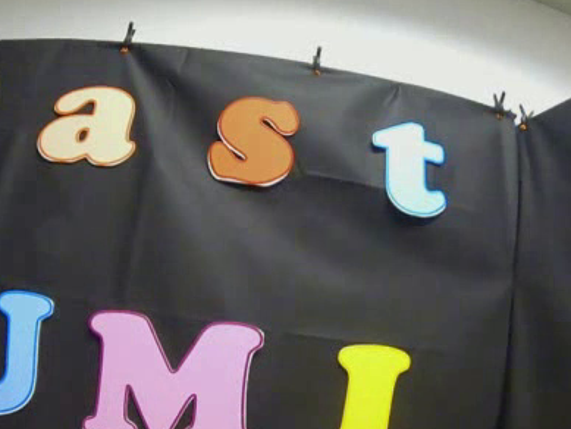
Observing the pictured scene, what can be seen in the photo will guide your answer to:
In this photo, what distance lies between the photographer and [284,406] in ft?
2.87

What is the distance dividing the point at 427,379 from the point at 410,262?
1.018 feet

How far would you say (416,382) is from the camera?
936 mm

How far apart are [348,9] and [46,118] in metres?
1.30

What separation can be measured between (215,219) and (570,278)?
838 millimetres

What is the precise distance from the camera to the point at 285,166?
112.8cm

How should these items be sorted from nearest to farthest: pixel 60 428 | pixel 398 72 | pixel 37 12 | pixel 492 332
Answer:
pixel 60 428, pixel 492 332, pixel 37 12, pixel 398 72

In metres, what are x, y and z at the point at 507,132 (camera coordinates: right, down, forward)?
(0.688, -0.308, 1.351)

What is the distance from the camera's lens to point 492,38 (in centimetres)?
189.8

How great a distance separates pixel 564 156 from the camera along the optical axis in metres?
1.14

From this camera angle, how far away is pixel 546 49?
2.01m

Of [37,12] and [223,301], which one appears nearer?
[223,301]

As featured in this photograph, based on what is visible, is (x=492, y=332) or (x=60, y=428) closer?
(x=60, y=428)

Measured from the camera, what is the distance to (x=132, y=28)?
1.35 meters

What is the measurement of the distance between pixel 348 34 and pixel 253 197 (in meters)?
1.00

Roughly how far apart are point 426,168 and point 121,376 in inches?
37.00

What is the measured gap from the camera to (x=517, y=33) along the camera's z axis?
78.47 inches

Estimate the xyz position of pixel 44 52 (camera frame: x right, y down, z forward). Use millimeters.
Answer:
(-683, -548, 1153)

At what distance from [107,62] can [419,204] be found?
942 millimetres

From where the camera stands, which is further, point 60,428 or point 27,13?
point 27,13

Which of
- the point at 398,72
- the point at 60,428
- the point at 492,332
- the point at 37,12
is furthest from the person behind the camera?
the point at 398,72

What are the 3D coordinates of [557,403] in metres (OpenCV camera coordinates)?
(0.589, 0.444, 0.817)

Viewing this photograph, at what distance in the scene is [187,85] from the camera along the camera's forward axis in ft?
3.92
